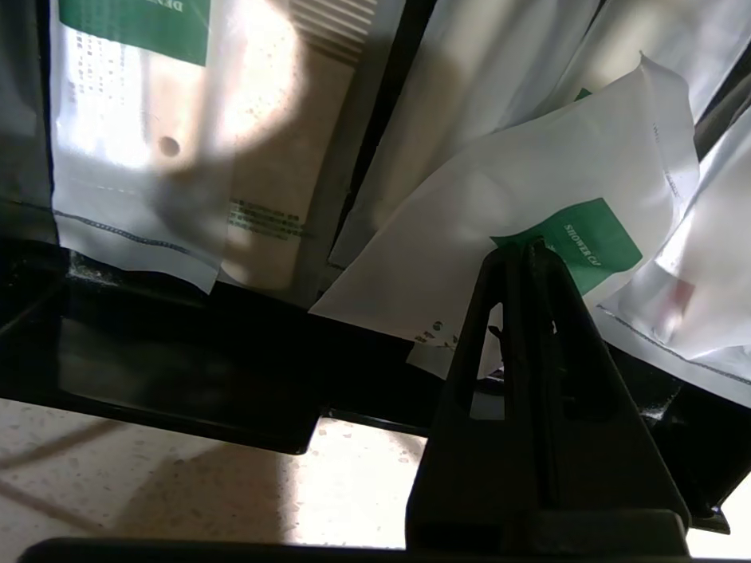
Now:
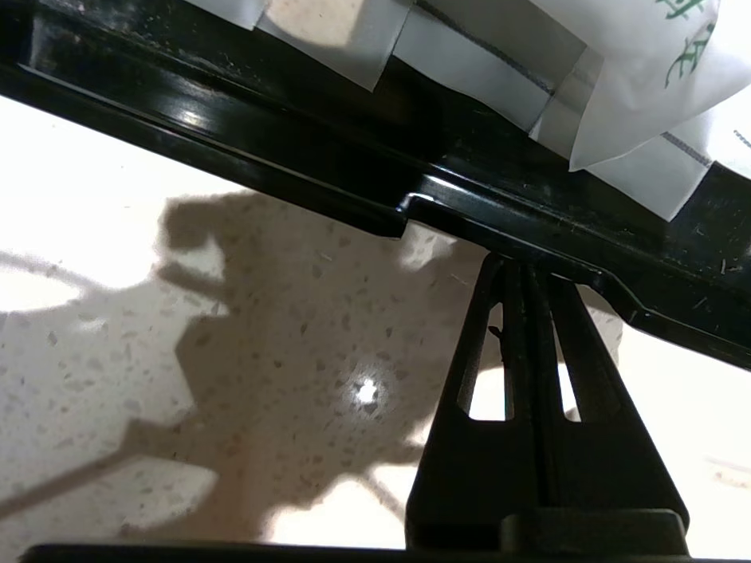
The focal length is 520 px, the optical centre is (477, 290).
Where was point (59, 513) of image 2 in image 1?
[109, 483]
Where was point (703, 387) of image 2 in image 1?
hidden
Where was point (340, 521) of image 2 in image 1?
[348, 484]
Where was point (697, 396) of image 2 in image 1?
hidden
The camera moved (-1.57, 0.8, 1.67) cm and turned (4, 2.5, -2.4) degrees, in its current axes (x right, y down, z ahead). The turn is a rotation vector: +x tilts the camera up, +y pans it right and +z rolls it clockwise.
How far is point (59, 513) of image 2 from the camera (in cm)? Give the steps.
In image 1: (109, 483)
Lens distortion: small
With the camera's turn undone = (109, 483) rotated by (-4, -2.5, 2.4) degrees = (53, 516)
Disparity in x = 53 − 59 = -6 px, too small to triangulate
Depth by eye ≈ 16.4 cm
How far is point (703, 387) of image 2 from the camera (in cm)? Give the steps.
In image 1: hidden, so can't triangulate
Depth by eye ≈ 17.8 cm
